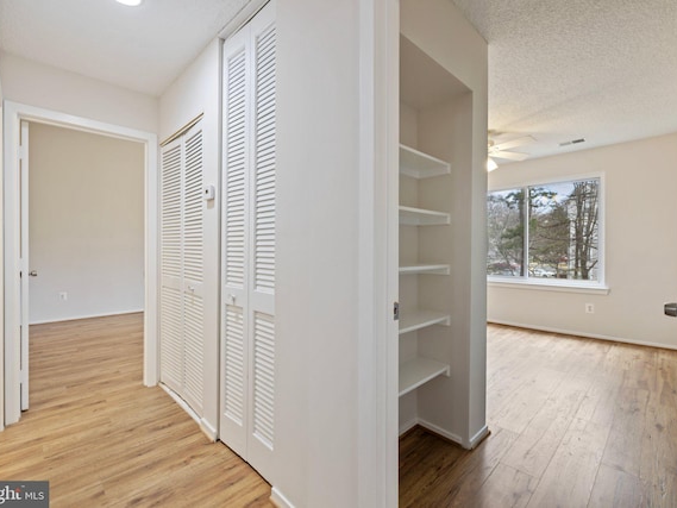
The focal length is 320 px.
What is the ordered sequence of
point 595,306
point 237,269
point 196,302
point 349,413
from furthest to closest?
point 595,306
point 196,302
point 237,269
point 349,413

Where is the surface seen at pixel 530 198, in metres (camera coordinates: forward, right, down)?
(4.83, 2.92, -0.86)

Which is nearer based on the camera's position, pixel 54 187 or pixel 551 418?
pixel 551 418

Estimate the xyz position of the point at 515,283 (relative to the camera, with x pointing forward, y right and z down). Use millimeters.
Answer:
(4881, 2733, 456)

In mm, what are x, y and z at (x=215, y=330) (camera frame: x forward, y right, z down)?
(2064, -775, 482)

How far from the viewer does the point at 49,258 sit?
5.07m

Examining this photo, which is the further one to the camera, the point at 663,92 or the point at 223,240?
the point at 663,92

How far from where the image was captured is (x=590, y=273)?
4356mm

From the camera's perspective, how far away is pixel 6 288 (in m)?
2.23

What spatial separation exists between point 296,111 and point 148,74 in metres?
1.84

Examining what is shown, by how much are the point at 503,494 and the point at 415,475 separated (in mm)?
430

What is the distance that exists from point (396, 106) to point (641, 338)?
15.7 feet

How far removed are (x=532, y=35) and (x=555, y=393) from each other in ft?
8.92

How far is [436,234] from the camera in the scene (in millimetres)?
2113

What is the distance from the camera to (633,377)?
294 centimetres

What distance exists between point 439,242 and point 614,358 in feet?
9.84

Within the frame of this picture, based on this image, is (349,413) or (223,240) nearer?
(349,413)

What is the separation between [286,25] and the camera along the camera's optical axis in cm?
147

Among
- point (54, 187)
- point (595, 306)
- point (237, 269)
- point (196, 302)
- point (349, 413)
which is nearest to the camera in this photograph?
point (349, 413)

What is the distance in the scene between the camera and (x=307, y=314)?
4.43 feet

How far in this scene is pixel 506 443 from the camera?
6.49 feet

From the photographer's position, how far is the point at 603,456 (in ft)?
6.03

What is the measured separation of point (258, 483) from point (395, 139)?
178 cm
